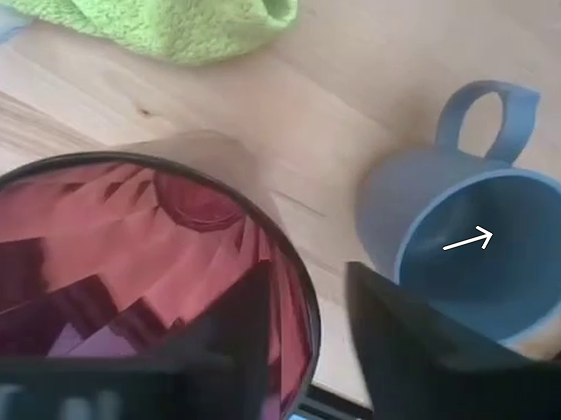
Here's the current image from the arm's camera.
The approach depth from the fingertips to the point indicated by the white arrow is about 11 cm.
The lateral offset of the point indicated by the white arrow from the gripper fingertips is 11 cm right.
